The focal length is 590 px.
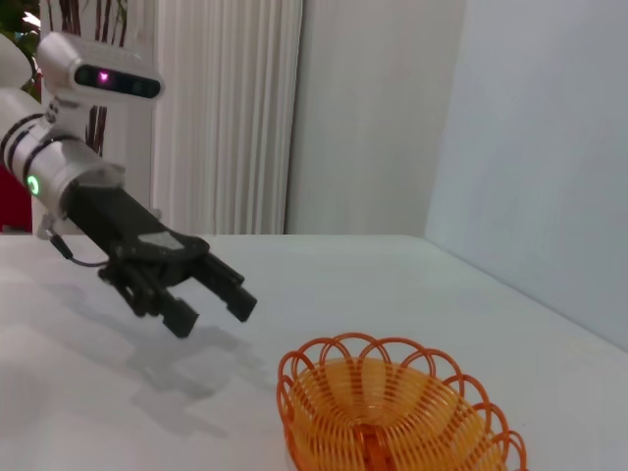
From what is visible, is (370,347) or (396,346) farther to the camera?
(396,346)

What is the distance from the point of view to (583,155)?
615mm

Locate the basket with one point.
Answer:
(392, 406)

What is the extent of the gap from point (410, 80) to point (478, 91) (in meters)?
0.455

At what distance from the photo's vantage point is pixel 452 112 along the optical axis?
32.90 inches

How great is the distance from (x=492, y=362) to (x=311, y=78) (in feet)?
4.608

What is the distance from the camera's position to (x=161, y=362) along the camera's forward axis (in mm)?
444

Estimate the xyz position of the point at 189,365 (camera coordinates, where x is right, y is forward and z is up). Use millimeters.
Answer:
(-97, 443, -96)

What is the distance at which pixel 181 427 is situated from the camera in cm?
36.8

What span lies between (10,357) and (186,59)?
1.458 metres

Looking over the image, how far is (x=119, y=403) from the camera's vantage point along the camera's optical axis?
1.267 ft

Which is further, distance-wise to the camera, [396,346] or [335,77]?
[335,77]

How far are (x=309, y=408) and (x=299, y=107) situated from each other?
1.594 metres

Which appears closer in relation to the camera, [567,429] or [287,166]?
[567,429]

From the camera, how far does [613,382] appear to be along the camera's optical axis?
1.609 ft

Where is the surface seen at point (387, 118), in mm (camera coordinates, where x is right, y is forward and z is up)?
(147, 1310, 261)

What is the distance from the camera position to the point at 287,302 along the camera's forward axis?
58.2 cm

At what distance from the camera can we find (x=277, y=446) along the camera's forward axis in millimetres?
360
